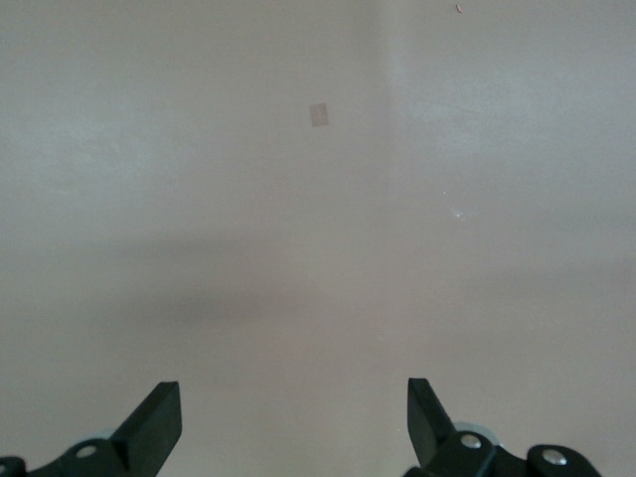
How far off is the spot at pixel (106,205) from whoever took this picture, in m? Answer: 0.565 m
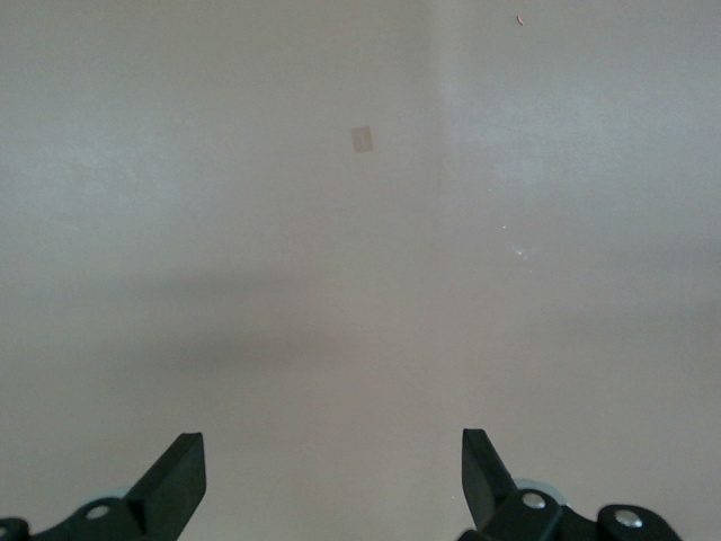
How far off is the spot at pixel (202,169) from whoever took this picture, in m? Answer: 0.547 m
